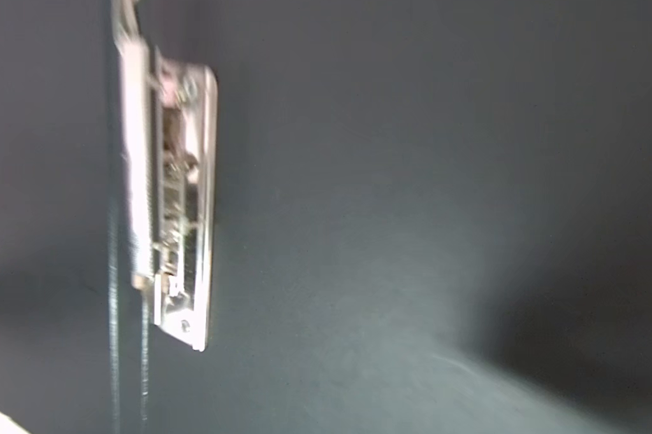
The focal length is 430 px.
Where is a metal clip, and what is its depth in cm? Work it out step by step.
Position in the image: (169, 95)
Edge pixels: (122, 137), (215, 130)
Size in pixels = √((215 − 122)² + (137 − 130)²) = 93 px
Physical size ≈ 3.0 cm
Depth = focal length × physical size / size in pixels = 430 × 3.0 / 93 = 13.9 cm
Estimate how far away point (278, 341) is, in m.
0.152
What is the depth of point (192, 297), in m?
0.167
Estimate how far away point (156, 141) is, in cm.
14.3
